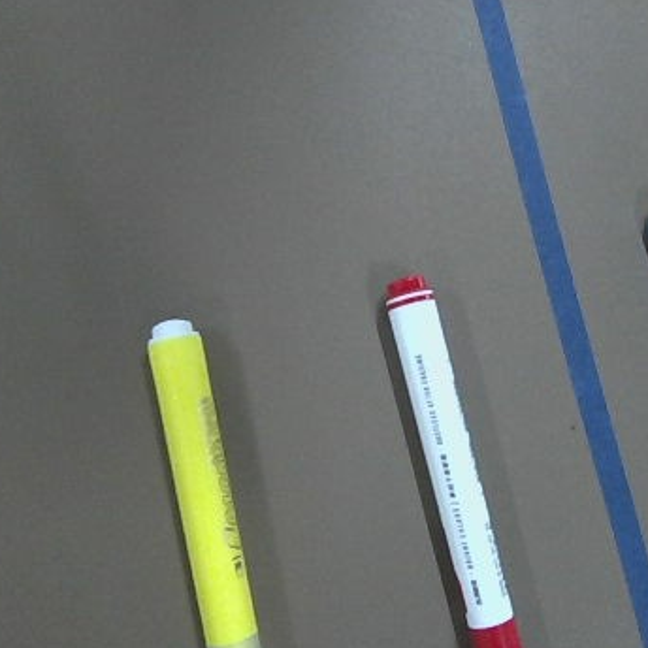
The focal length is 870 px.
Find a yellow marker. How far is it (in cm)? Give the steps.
Pixel: (176, 345)
Edges: (187, 545), (237, 535)
Size in the image = sqrt((237 - 187)^2 + (545 - 535)^2) = 51 px
True size ≈ 1.4 cm
Distance = focal length * true size / size in the image = 870 * 1.4 / 51 = 23.9 cm
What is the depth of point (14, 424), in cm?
25.4
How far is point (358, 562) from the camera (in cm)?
26.9
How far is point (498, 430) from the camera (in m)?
0.280
